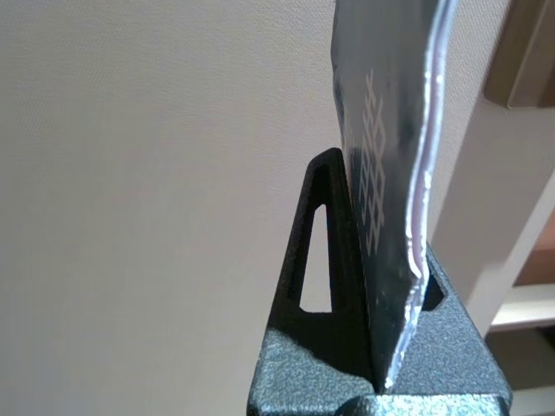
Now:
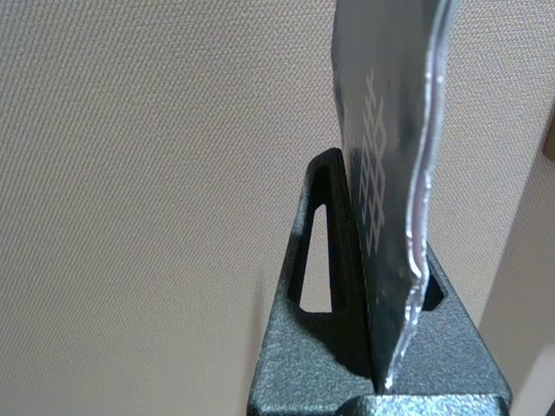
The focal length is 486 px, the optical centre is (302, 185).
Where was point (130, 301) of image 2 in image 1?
[160, 186]
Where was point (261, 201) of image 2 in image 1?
[266, 113]
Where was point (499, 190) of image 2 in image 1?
[448, 121]
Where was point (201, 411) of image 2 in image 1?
[205, 290]
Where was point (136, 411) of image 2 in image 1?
[155, 284]
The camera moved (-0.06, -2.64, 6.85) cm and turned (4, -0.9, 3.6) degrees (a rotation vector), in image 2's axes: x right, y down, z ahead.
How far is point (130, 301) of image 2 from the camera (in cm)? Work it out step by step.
In image 1: (160, 186)
Lens distortion: small
Corrected for the turn = (160, 186) rotated by (-4, 0.9, -3.6) degrees = (169, 229)
Parallax in y = 229 - 301 = -72 px
Pixels from centre = 229 - 185 = 44 px
Depth = (focal length × move down - pixels from centre × move ahead) / parallax = (486 × (-2.64) - 44 × 6.85) / (-72) = (-1283.04 - 301.4) / (-72) = -1584.44 / (-72) = 22.0 cm
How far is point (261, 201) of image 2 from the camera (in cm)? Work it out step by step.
In image 1: (266, 113)
Lens distortion: small
Corrected for the turn = (266, 113) rotated by (-4, 0.9, -3.6) degrees = (271, 150)
Parallax in y = 150 - 201 = -51 px
Pixels from centre = 150 - 185 = -35 px
Depth = (focal length × move down - pixels from centre × move ahead) / parallax = (486 × (-2.64) - (-35) × 6.85) / (-51) = (-1283.04 - (-239.75)) / (-51) = -1043.29 / (-51) = 20.5 cm
